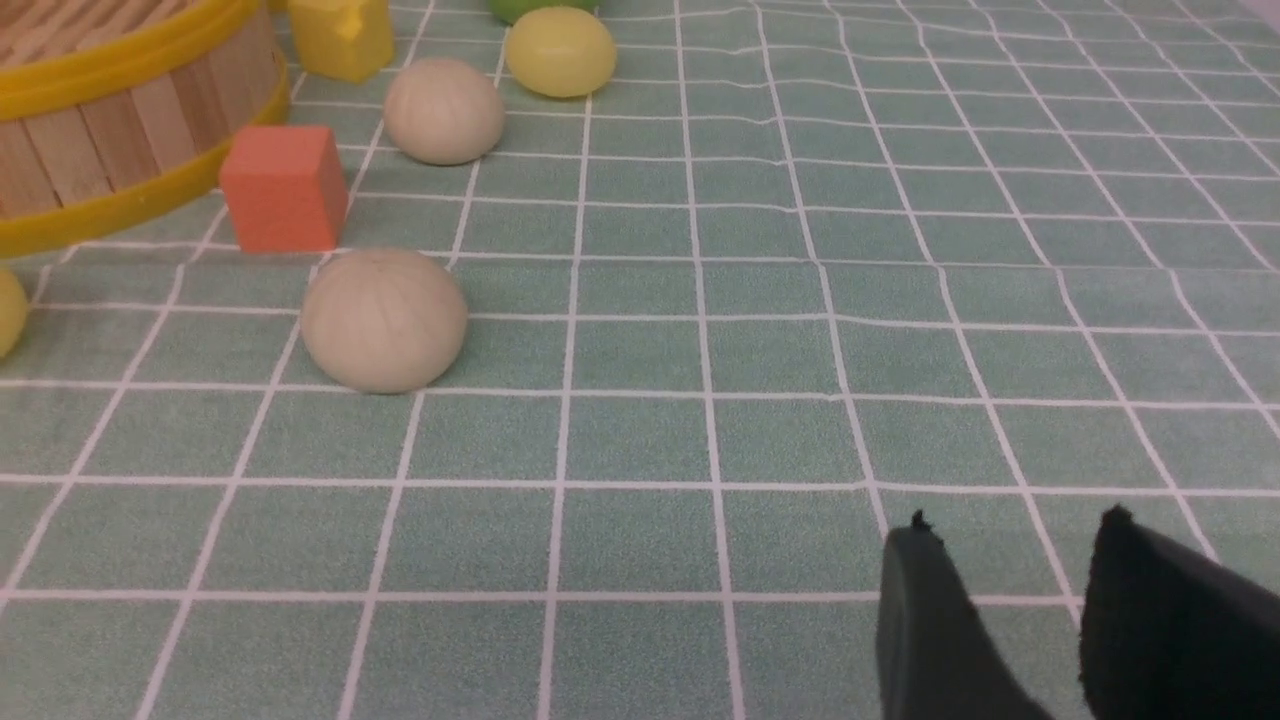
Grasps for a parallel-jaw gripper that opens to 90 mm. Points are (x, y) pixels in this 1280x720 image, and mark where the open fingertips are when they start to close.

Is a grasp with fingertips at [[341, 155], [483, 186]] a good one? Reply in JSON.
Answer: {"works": false, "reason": "misses"}

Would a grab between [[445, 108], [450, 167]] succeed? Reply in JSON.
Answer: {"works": true}

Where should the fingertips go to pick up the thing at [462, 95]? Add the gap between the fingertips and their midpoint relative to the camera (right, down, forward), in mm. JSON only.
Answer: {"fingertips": [[342, 139], [548, 131]], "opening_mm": 89, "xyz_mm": [-94, -107, 403]}

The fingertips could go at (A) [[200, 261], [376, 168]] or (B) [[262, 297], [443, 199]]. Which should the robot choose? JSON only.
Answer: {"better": "A", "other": "slips"}

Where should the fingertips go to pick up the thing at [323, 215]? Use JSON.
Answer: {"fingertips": [[219, 211], [368, 209]]}

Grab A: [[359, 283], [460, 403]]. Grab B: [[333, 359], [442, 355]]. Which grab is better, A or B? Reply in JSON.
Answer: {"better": "A", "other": "too_narrow"}

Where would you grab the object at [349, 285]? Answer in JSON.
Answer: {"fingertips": [[258, 356], [513, 350]]}

